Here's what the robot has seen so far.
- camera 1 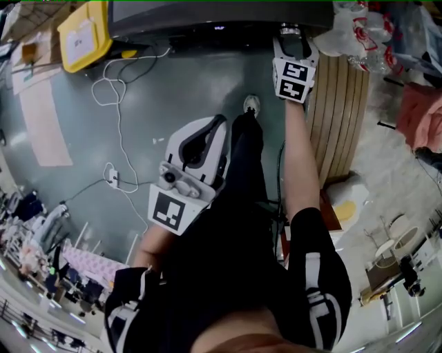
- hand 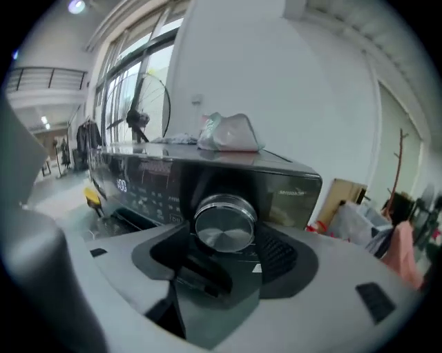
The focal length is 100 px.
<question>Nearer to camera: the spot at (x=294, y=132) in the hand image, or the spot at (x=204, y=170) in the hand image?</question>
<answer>the spot at (x=204, y=170) in the hand image</answer>
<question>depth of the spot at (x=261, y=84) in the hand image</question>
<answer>~739 millimetres</answer>
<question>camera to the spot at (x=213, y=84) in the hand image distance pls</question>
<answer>~824 millimetres</answer>
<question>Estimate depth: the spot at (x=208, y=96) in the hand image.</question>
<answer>~873 millimetres</answer>
